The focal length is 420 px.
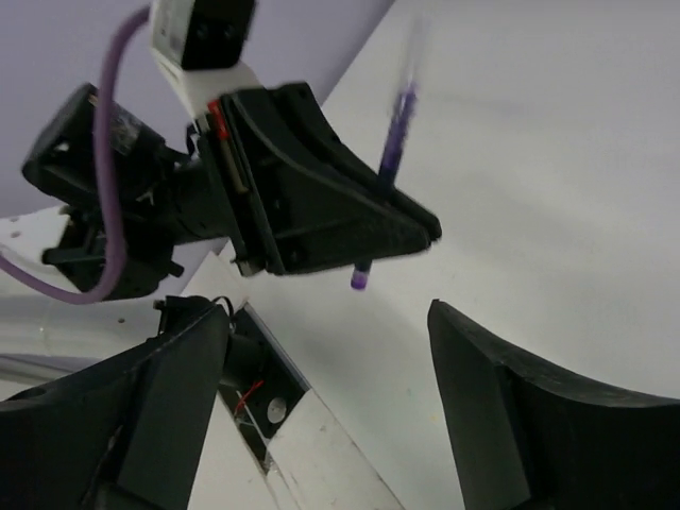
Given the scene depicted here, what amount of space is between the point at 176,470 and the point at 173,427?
1.1 centimetres

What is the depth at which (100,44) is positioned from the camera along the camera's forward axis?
55.1 centimetres

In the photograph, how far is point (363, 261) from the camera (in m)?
0.218

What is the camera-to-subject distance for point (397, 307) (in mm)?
449

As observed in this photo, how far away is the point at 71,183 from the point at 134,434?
0.193 m

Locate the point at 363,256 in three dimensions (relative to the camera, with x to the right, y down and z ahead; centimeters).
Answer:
(1.1, -0.1, 21.5)

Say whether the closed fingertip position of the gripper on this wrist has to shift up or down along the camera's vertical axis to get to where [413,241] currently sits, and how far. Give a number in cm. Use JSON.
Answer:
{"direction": "up", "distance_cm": 2.7}

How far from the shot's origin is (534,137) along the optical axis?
0.429 m

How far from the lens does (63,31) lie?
526mm

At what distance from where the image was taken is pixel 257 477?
468 mm

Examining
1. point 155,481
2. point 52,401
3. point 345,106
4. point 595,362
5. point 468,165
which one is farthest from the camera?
point 345,106

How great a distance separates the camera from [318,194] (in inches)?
8.24

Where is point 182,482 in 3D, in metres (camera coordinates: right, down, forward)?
(-0.041, 0.058, 0.107)

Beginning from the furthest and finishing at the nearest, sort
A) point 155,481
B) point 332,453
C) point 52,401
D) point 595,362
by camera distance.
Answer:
point 332,453 > point 595,362 > point 155,481 > point 52,401

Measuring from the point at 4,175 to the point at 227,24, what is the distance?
0.520 m

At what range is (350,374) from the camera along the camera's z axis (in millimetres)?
451

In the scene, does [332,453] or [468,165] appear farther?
[468,165]

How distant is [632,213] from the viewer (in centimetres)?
33.7

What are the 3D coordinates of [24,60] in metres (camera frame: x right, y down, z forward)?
(-0.395, -0.247, 0.518)

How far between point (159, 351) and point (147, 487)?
0.029 meters

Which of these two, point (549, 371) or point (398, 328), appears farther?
point (398, 328)

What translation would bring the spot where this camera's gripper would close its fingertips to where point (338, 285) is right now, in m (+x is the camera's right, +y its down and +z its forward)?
(0.001, 0.014, 0.372)

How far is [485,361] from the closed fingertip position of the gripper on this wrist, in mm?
68

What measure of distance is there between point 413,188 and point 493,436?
442mm

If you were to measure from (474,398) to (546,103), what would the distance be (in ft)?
1.415

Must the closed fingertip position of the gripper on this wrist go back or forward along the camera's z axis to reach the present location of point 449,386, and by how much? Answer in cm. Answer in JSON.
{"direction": "back", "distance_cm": 2.7}

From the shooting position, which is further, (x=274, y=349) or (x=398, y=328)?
(x=274, y=349)
